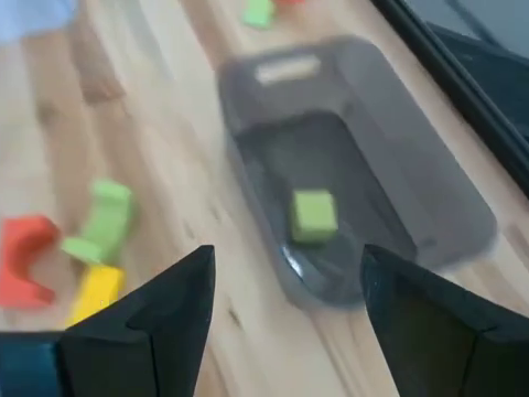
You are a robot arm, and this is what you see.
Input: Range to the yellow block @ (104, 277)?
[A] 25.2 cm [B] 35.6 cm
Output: [A] 25.2 cm
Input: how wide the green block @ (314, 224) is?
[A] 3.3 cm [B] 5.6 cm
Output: [A] 3.3 cm
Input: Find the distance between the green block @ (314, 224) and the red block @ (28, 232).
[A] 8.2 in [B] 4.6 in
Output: [A] 8.2 in
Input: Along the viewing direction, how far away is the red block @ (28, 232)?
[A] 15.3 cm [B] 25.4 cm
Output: [B] 25.4 cm
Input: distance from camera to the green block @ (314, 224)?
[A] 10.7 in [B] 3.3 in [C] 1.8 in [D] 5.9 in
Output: [A] 10.7 in
